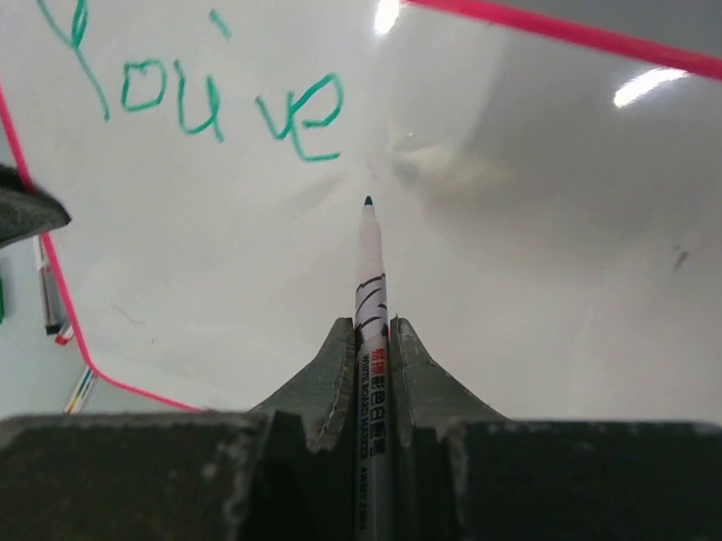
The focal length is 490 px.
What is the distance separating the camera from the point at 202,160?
0.730 feet

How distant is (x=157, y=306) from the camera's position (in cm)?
29.2

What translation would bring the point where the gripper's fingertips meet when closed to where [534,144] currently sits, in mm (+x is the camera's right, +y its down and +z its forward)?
(61, -65, 32)

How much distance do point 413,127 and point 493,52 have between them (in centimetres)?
3.9

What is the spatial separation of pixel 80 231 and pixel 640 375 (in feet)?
0.98

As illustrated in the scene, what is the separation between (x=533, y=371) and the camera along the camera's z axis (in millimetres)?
245

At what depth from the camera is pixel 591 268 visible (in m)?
0.20

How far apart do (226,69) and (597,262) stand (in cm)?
17.2

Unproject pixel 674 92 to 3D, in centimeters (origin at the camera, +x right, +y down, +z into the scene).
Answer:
(10.6, -6.0, 15.9)

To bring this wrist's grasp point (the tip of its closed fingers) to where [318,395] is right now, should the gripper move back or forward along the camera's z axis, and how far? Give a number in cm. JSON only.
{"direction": "back", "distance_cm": 6.3}

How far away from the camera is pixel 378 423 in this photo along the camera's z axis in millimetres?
89

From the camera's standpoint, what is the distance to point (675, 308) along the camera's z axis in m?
0.20

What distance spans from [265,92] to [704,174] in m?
0.17

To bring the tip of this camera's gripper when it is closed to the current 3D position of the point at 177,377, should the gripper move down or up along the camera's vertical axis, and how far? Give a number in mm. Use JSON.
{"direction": "down", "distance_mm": 55}

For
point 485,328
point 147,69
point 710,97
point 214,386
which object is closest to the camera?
point 710,97

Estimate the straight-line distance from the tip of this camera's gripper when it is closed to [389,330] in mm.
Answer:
24

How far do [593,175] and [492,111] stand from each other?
0.151 ft

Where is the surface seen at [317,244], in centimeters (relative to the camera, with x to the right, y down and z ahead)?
(-2.1, -1.3, 23.4)

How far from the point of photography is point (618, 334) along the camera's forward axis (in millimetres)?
218

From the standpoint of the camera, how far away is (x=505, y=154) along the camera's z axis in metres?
0.19

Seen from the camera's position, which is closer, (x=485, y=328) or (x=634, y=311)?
(x=634, y=311)

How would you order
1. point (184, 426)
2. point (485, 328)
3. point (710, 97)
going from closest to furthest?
point (184, 426) < point (710, 97) < point (485, 328)

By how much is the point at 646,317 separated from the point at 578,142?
8.8 cm

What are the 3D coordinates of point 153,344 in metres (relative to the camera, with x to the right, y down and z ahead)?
(-0.134, 0.048, 0.317)

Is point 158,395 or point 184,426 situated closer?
point 184,426

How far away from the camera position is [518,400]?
0.26 meters

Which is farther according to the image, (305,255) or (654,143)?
(305,255)
